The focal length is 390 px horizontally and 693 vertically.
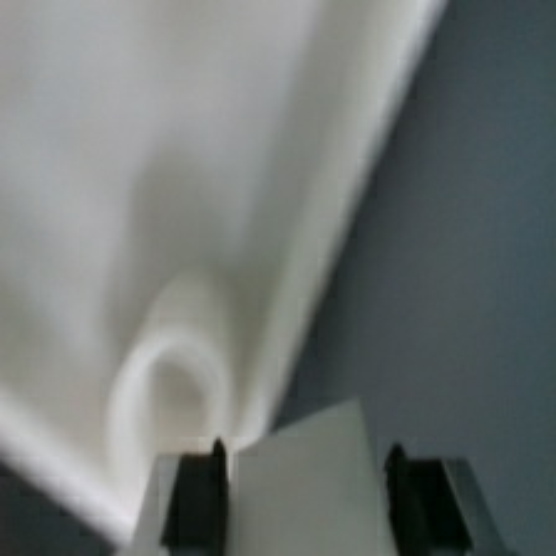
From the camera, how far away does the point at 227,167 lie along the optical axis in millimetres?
131

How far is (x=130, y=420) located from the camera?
0.130m

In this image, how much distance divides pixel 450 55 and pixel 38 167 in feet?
0.446

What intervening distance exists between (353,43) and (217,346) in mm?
71

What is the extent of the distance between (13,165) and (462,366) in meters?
0.161

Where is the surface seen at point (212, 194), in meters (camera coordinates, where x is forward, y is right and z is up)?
(0.132, -0.024, 0.015)

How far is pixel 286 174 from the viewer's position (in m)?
0.132

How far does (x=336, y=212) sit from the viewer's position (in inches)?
5.00

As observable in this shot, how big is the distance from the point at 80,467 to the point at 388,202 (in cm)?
11.9

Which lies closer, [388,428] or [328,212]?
[328,212]

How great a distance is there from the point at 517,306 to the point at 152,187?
131mm

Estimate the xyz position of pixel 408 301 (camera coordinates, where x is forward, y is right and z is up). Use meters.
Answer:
(0.141, 0.046, -0.006)

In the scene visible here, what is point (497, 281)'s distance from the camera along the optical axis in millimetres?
141

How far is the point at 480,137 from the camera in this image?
0.432 ft

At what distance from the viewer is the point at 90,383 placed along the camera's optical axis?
0.145 m

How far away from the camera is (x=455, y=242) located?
0.138m

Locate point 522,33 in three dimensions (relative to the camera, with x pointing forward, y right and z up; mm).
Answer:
(126, 77, 43)

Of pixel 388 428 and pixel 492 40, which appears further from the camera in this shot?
pixel 388 428

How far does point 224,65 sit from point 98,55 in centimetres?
3.9

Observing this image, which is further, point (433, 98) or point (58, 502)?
point (58, 502)

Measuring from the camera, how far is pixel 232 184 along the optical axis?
0.132 metres
